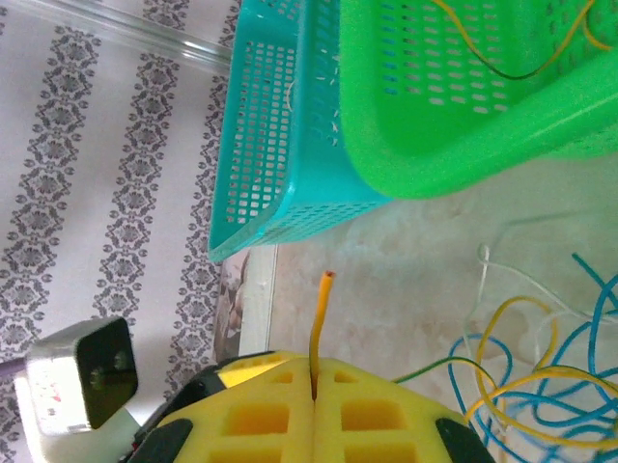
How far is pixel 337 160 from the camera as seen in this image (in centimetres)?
23.8

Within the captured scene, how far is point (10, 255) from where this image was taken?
0.583m

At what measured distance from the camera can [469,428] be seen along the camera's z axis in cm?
6.1

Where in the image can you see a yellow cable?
(320, 318)

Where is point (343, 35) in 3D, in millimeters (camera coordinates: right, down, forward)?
(17, -100, 189)

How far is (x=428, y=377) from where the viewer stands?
0.236 m

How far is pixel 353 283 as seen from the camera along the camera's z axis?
0.336m

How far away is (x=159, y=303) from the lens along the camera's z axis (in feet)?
2.183

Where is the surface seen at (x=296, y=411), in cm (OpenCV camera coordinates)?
(-0.2, 3.1, 6.6)

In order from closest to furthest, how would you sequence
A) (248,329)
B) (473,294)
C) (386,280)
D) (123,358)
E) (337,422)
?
(337,422) → (123,358) → (473,294) → (386,280) → (248,329)

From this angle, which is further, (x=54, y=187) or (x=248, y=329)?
(x=54, y=187)

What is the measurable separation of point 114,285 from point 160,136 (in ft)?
0.915

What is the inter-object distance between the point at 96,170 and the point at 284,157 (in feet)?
1.229

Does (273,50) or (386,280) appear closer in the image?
(386,280)

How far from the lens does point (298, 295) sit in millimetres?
443

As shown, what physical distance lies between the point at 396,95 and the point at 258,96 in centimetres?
34.4

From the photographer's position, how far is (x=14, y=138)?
1.968 ft

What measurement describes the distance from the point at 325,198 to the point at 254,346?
31.6 cm
